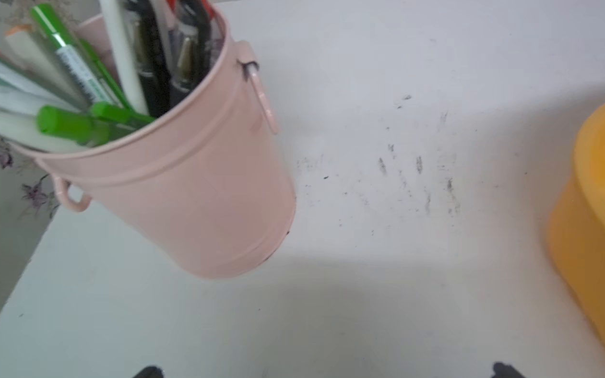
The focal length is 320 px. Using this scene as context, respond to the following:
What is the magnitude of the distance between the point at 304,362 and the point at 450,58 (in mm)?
252

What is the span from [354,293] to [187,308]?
0.10 m

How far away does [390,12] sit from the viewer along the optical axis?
12.91 inches

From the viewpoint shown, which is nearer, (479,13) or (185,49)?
(185,49)

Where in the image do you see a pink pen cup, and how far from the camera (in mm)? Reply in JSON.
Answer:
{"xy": [198, 194], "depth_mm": 149}

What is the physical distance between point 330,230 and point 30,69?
161mm

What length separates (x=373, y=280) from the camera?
0.18 metres

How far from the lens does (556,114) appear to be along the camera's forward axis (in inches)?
8.46

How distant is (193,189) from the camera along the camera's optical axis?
14.6 cm

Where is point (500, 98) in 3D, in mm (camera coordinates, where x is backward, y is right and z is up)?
(-235, 152, 65)

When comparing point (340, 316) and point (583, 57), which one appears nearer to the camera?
point (340, 316)

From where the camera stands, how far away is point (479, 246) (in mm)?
179

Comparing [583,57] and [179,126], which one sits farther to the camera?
[583,57]

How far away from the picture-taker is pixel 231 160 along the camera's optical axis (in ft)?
0.49

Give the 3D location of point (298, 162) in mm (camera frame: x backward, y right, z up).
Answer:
(-245, -2, 18)

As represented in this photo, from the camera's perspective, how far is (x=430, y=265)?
18.0cm

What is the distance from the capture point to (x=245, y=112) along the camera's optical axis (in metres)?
0.15

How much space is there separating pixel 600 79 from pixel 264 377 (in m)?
0.30
